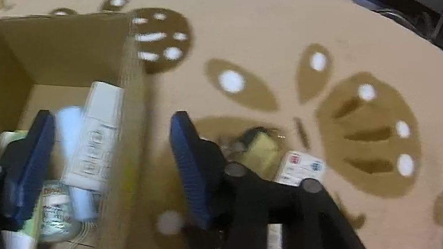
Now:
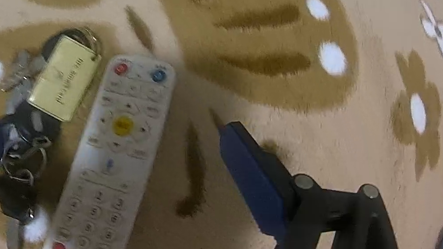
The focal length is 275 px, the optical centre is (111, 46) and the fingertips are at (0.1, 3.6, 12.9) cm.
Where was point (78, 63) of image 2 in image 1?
[268, 152]
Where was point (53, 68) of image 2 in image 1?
[253, 153]
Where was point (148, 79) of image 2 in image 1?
[310, 168]
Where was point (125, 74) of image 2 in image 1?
[297, 164]
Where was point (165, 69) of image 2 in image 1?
[320, 163]
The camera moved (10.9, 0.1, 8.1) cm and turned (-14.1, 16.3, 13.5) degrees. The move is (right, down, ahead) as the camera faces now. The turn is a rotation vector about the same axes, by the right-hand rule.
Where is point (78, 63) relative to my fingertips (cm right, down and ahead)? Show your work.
In image 1: (268, 152)
Lens distortion: too large to triangulate
Depth by eye ≈ 17.3 cm
Right of the camera = (x - centre x) * depth / focal length = (78 - 111) * 17.3 / 275 = -2.1 cm
Down from the camera = (y - centre y) * depth / focal length = (63 - 46) * 17.3 / 275 = 1.1 cm
Offset = (right, down, depth) - fingertips = (-2.1, 1.1, 17.3) - (0.1, 3.6, 12.9) = (-2.2, -2.5, 4.4) cm
Between the fingers? no
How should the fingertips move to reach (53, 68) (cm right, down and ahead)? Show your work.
In image 1: (253, 153)
Lens distortion: too large to triangulate
Depth by eye ≈ 16.9 cm
Right of the camera = (x - centre x) * depth / focal length = (53 - 111) * 16.9 / 275 = -3.6 cm
Down from the camera = (y - centre y) * depth / focal length = (68 - 46) * 16.9 / 275 = 1.4 cm
Offset = (right, down, depth) - fingertips = (-3.6, 1.4, 16.9) - (0.1, 3.6, 12.9) = (-3.7, -2.2, 4.0) cm
Between the fingers? no
